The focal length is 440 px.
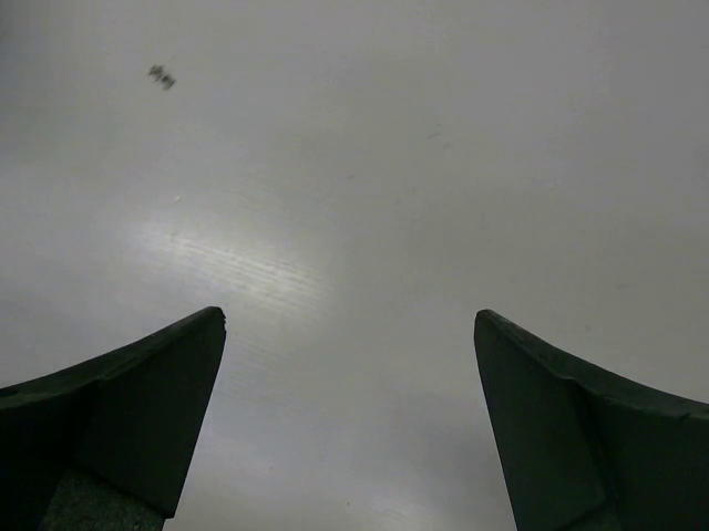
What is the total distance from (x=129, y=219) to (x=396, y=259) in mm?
237

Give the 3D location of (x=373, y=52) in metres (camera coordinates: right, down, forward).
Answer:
(0.009, -0.191, 0.394)

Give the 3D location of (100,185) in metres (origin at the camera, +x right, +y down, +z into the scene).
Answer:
(-0.238, -0.069, 0.388)

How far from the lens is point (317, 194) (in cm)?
37.4

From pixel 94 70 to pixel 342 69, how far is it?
0.780ft

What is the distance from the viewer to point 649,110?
0.369 m

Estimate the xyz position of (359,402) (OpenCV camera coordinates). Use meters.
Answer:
(-0.004, 0.110, 0.342)

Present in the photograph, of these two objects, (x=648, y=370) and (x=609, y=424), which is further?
(x=648, y=370)

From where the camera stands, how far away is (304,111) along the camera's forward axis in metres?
0.388

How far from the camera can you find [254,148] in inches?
15.14

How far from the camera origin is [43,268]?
0.377 meters

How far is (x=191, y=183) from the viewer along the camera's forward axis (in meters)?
0.383

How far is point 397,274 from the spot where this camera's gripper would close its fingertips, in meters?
0.211

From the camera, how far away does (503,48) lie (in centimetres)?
38.7

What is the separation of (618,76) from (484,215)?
17.4 centimetres

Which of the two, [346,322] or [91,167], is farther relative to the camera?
[91,167]

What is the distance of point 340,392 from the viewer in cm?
34.4

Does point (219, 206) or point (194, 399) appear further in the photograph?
point (219, 206)

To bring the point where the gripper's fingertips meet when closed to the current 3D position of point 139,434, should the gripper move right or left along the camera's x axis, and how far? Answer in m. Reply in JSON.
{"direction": "left", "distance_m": 0.043}

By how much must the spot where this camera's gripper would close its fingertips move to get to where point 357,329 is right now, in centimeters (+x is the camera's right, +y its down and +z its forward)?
(0.0, 3.5, 20.3)

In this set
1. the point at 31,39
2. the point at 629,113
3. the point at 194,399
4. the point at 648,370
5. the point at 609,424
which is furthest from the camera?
the point at 31,39

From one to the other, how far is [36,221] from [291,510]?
0.334 meters

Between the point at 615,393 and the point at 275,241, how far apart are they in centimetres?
31.8

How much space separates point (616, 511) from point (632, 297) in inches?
12.74

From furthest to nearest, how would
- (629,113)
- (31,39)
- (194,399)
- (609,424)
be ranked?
(31,39), (629,113), (194,399), (609,424)

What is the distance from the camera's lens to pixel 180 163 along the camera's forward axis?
1.268 ft

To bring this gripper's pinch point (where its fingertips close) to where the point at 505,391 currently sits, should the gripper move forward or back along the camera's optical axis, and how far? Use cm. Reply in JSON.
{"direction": "back", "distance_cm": 3.3}
